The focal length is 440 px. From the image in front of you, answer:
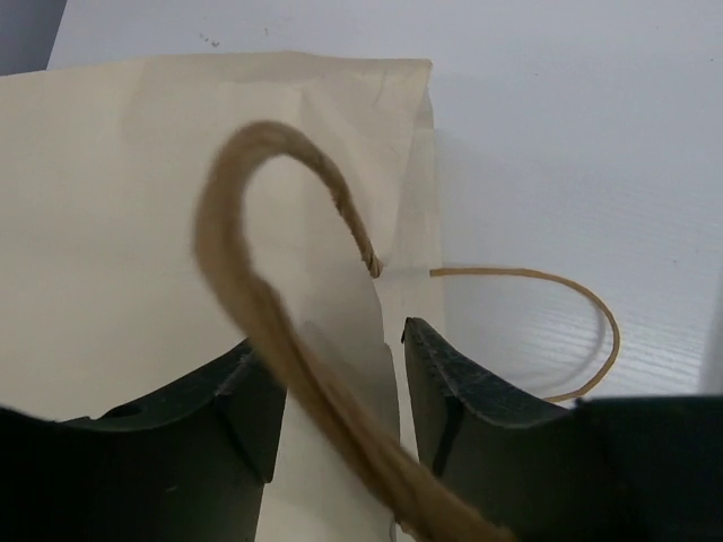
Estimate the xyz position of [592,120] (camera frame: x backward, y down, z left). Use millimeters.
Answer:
(-276, -99, -143)

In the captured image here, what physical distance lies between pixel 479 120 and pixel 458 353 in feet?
0.724

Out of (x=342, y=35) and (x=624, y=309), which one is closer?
(x=624, y=309)

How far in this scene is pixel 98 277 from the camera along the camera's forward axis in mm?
302

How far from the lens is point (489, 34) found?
289mm

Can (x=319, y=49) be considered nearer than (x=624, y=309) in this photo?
No

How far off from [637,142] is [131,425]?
0.308 m

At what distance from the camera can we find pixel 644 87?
27.3 centimetres

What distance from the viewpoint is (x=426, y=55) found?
0.294 metres

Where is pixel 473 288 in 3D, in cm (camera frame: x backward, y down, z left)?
(-27.8, 0.7, -6.8)

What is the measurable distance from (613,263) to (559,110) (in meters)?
0.103

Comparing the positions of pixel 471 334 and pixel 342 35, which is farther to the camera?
pixel 342 35

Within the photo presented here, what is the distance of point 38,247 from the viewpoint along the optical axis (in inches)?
11.94

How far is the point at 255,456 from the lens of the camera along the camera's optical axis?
0.335 ft

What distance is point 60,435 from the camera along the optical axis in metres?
0.042

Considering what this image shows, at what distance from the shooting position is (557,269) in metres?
0.271

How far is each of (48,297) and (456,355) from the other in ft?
1.026
